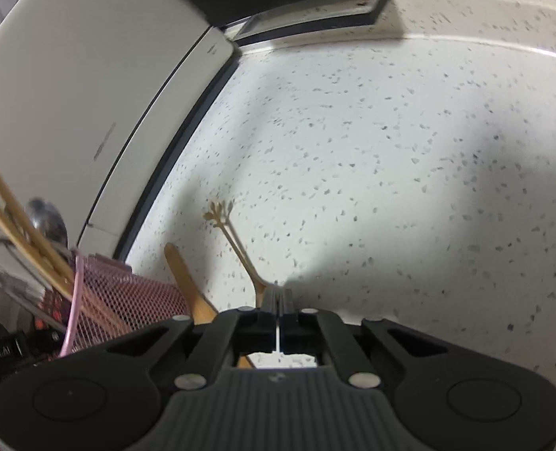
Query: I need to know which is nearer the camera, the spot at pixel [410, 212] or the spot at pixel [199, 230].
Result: the spot at pixel [410, 212]
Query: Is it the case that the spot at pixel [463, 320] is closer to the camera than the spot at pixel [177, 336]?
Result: no
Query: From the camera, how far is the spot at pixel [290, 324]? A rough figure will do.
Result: about 98 mm
